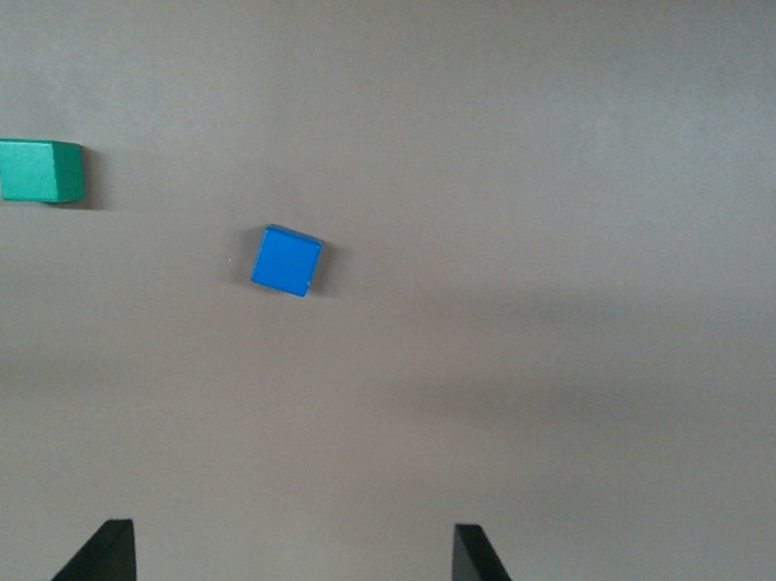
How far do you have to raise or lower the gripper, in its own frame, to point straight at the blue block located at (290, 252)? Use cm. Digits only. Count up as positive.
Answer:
+9.8
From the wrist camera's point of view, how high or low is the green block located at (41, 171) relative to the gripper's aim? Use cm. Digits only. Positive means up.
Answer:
+16.4
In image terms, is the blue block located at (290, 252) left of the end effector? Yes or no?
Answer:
Yes
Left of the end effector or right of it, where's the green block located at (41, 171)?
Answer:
left
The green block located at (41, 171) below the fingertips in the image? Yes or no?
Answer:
No
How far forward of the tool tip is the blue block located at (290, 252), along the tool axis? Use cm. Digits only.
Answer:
32.1
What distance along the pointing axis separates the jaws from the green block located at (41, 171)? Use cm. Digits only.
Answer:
30.2
